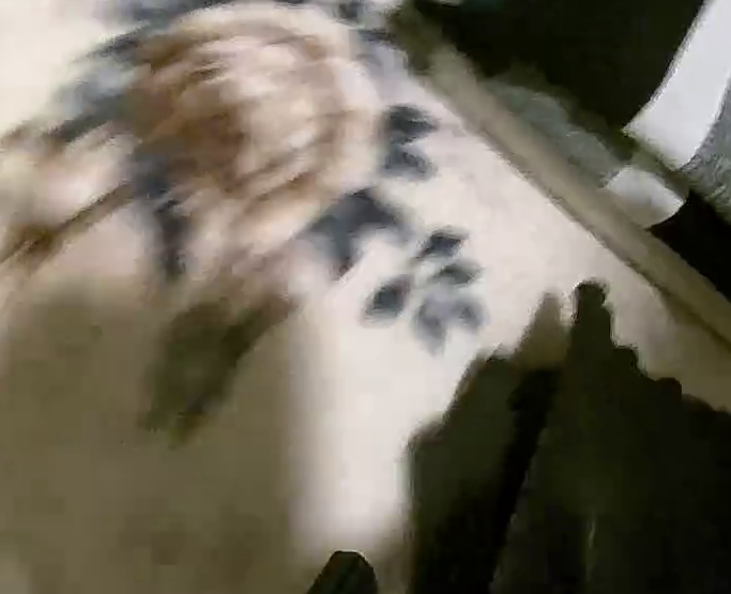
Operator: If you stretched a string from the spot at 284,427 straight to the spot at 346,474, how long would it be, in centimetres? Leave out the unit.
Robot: 2.8
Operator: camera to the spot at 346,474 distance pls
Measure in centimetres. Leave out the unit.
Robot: 22.8
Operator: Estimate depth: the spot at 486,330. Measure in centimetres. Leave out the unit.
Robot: 27.8
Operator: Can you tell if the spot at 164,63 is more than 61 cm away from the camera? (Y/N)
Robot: N
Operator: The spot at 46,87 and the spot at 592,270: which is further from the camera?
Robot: spot at 592,270
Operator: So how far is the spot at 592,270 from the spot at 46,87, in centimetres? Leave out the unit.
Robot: 27.2
